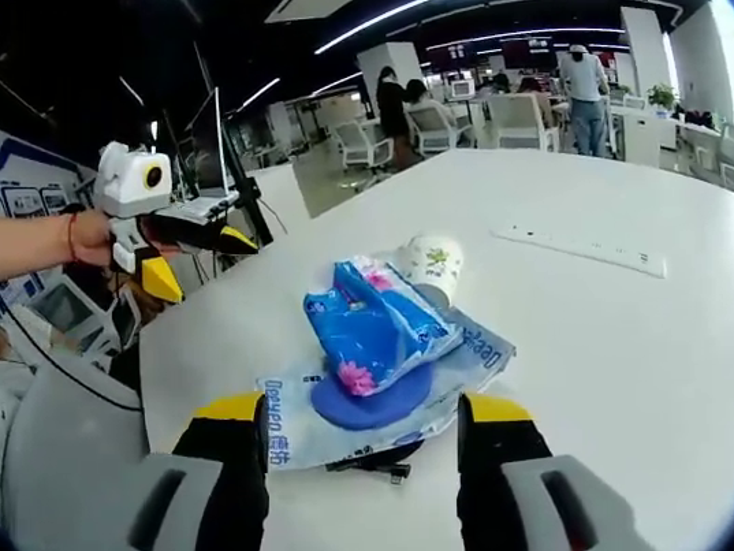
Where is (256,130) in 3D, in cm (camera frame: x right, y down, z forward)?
(-206.1, -271.9, 464.9)

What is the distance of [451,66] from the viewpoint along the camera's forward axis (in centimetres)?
265.8

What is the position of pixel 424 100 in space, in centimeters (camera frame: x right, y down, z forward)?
(56.3, -165.5, 234.7)

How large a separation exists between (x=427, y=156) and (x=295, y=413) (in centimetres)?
294.1

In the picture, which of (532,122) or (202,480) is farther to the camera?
(532,122)

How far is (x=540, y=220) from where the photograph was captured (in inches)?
16.65

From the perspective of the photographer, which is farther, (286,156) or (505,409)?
(286,156)

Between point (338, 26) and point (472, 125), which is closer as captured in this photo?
point (472, 125)

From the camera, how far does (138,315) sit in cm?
128.4

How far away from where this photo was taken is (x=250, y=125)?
4.570 meters

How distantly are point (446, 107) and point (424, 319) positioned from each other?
2799 mm

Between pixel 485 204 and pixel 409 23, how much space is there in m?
5.688

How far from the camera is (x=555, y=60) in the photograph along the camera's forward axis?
1807 mm

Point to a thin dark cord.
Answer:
(369, 464)

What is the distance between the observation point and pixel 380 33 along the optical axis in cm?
411.2

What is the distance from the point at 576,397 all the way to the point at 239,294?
0.515 meters

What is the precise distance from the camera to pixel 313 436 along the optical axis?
199 millimetres

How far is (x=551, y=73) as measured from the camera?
191.8 centimetres
